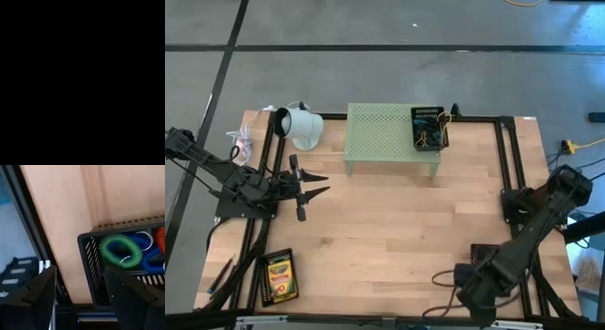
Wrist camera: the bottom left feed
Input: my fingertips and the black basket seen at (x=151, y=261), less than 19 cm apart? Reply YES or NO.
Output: YES
